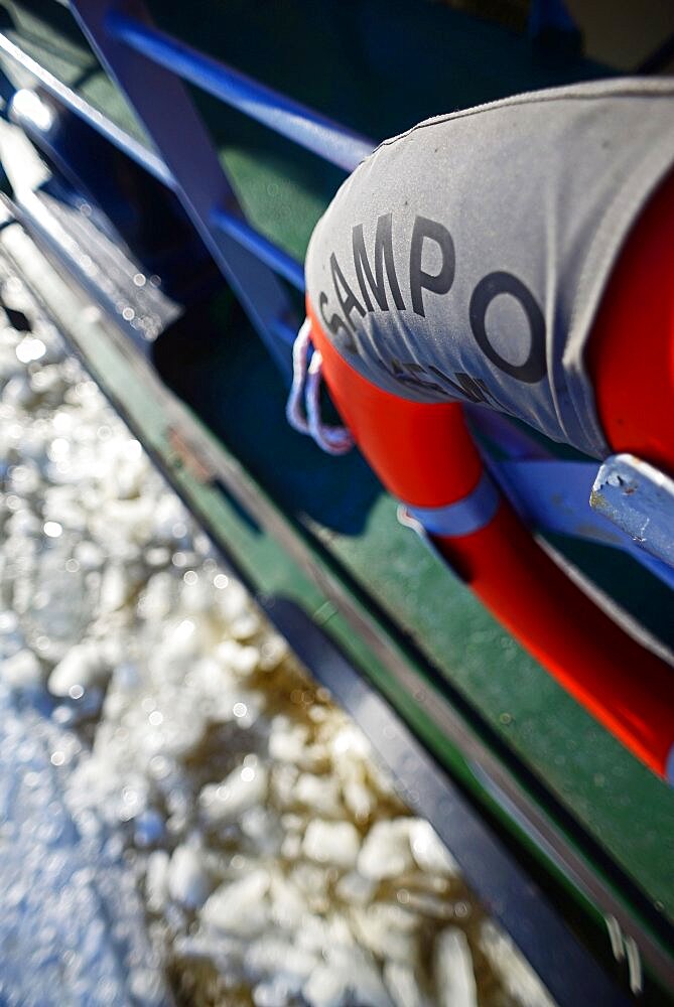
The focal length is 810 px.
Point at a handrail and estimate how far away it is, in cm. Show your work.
Pixel: (245, 94)
Opposite edges: (106, 19), (364, 158)
Apparent size = sqrt((364 - 106)^2 + (158 - 19)^2) = 293 px
Actual size ≈ 35.0 cm
Distance from the camera = focal length * actual size / apparent size = 810 * 35.0 / 293 = 96.8 cm
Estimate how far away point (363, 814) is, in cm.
144.8
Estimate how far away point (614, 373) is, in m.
0.512
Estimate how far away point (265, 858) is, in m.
1.443
